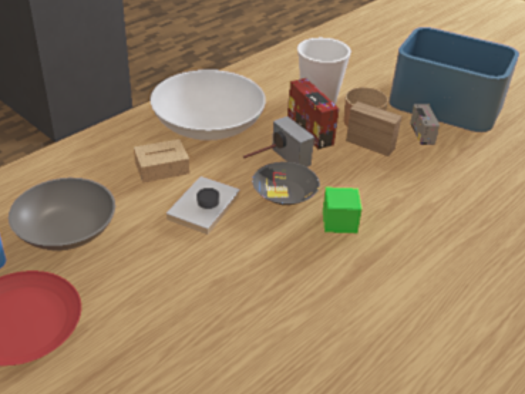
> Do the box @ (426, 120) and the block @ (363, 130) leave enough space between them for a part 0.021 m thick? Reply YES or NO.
YES
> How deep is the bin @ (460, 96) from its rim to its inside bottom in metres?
0.089
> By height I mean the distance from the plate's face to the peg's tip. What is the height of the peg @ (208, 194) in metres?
0.012
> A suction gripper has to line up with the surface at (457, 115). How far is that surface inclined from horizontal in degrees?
90
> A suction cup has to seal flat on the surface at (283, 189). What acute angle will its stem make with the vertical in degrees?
0
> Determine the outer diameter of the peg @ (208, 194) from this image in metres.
0.031
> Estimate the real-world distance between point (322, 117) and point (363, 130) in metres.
0.071
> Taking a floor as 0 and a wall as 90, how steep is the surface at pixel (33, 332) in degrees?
0
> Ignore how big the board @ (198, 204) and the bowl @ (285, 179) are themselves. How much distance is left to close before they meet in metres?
0.020
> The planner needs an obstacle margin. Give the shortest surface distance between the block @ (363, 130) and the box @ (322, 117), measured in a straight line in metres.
0.022
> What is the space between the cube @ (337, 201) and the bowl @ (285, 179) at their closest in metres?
0.013
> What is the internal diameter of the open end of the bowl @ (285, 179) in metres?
0.088
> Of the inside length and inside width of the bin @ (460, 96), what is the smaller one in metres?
0.112
